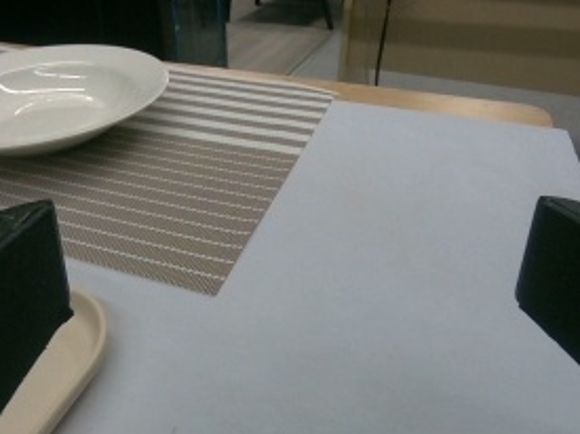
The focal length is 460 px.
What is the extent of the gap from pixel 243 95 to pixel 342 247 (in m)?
0.23

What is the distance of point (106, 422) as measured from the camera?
172 mm

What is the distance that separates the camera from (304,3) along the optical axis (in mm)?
3623

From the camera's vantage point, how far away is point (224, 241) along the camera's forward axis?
0.26m

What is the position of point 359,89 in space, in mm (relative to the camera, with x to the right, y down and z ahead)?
(74, -137, 502)

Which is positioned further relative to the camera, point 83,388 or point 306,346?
point 306,346

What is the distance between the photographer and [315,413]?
0.18 meters

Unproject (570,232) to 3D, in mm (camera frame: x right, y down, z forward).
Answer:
(48, 3, 82)

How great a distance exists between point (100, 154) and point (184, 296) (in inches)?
6.57

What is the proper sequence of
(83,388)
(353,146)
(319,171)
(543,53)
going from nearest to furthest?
(83,388), (319,171), (353,146), (543,53)

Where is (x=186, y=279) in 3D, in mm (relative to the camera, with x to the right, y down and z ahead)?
(-54, 32, 235)

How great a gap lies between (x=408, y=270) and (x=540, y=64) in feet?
4.55

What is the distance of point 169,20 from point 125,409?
1565 mm

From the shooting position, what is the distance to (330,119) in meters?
0.40

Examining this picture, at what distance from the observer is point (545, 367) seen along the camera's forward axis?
199 millimetres

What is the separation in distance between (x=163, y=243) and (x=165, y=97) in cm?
21.7

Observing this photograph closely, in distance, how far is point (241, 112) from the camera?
0.40 meters

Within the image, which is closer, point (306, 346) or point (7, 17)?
point (306, 346)

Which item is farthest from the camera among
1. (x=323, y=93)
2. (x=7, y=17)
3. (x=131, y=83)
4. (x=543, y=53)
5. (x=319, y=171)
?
(x=543, y=53)

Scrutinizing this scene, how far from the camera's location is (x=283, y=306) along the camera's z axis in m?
0.22

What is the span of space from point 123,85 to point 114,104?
22 millimetres

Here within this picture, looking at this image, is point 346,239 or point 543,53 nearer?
point 346,239

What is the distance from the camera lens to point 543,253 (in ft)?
0.29
